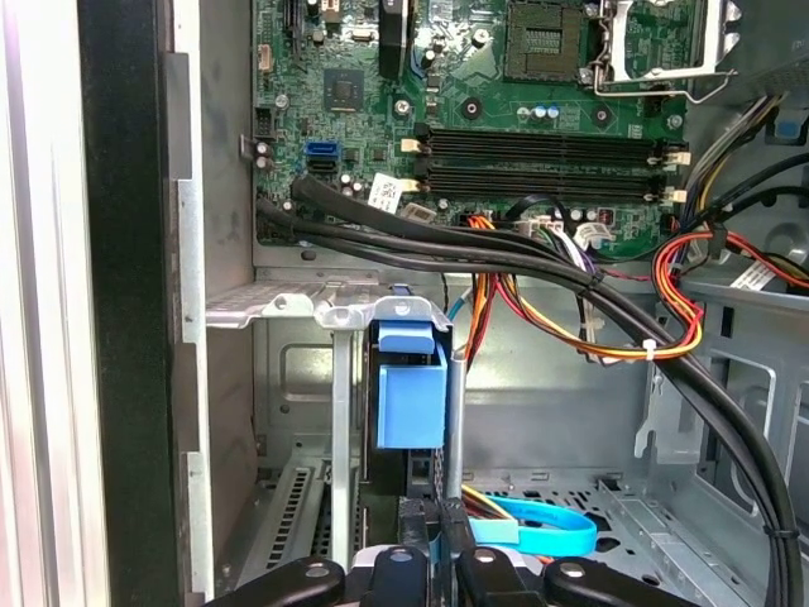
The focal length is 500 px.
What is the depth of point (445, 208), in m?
0.28
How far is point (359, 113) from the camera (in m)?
0.28
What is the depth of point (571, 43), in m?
0.28
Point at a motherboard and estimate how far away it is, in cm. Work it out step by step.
Position in the image: (462, 100)
Endpoints: (254, 125), (682, 129)
Size in the image = sqrt((682 - 254)**2 + (129 - 125)**2) = 428 px
True size ~ 24.2 cm
Distance from the camera = focal length * true size / size in the image = 500 * 24.2 / 428 = 28.3 cm
